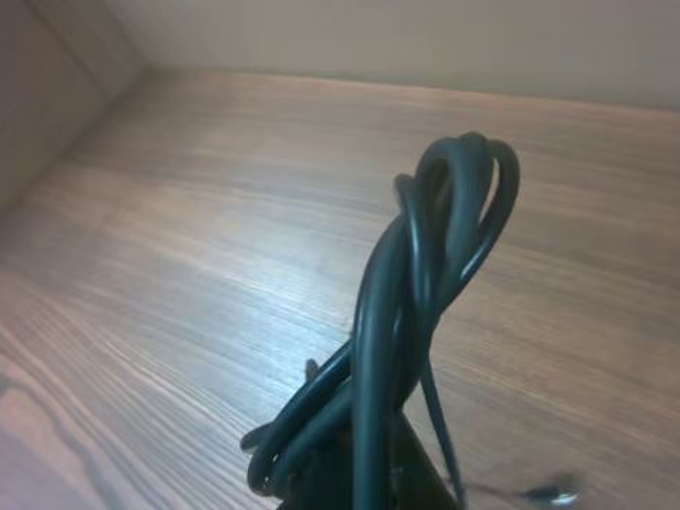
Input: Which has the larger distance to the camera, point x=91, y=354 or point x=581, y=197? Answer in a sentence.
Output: It's point x=91, y=354.
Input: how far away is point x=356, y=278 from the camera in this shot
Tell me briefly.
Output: Depth: 20.7 inches.
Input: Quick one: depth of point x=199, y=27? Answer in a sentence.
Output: I'd say 32.6 inches.
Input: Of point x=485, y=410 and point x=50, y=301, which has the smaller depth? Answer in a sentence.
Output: That would be point x=485, y=410.
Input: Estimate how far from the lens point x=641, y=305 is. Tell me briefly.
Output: 15.8 inches from the camera.
